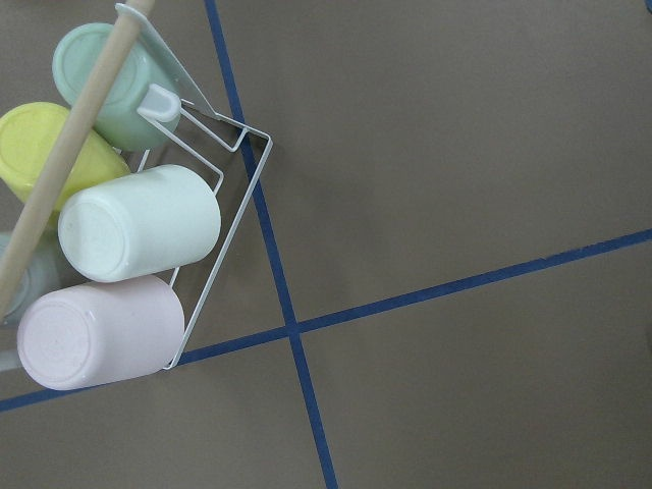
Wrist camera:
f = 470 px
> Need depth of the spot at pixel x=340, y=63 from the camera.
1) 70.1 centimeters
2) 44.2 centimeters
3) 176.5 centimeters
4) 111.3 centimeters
2)
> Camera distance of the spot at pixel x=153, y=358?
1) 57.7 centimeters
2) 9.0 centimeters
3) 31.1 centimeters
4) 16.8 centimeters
3)
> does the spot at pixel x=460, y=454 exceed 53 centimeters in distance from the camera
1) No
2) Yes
1)
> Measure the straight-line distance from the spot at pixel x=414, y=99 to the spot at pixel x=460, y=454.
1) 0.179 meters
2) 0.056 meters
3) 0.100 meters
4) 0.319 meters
4)
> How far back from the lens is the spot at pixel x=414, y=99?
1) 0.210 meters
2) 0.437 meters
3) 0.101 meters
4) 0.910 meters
2)
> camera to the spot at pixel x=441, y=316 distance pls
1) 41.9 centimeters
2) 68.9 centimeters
1)
